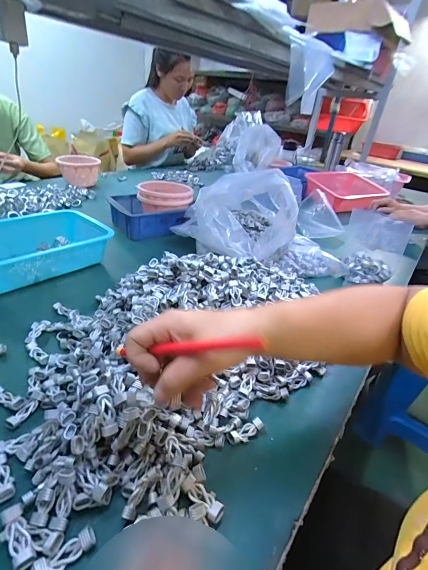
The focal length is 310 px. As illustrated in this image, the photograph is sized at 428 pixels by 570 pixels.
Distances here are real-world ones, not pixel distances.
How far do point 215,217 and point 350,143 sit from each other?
1959 mm

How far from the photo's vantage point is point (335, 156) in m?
1.461

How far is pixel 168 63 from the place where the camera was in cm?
128.4

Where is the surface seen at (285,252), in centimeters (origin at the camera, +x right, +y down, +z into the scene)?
(16.5, -7.4, 69.8)

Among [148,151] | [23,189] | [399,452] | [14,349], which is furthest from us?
[148,151]

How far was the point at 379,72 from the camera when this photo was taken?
1008 mm

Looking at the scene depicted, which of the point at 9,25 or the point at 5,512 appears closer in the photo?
the point at 5,512

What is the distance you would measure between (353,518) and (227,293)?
1.224ft

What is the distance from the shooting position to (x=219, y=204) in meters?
0.645

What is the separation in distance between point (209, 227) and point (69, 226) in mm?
332

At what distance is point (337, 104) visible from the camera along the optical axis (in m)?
1.749

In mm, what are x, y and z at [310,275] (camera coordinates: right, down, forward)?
(216, -21, 684)

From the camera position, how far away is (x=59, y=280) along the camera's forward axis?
0.602 m

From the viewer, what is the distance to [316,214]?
3.128 ft

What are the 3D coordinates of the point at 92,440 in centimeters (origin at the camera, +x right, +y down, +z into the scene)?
(-11.5, 14.8, 28.9)

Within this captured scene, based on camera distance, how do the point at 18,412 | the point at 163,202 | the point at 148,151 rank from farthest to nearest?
1. the point at 148,151
2. the point at 163,202
3. the point at 18,412

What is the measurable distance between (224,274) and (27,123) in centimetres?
119.2

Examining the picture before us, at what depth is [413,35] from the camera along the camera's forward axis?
1100 mm

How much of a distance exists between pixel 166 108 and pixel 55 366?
141.3cm

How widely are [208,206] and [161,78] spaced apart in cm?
107.3

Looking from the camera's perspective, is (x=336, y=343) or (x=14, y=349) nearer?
(x=336, y=343)

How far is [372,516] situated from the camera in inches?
17.12
